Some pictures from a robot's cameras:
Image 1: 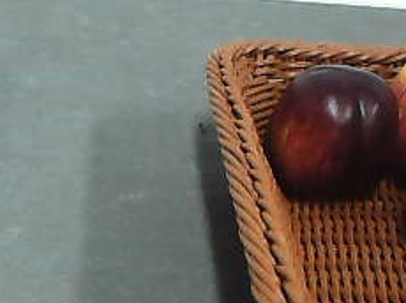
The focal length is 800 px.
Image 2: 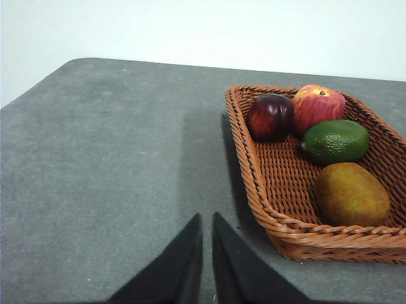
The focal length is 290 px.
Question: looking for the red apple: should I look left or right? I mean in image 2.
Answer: right

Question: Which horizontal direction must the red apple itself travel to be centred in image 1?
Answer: left

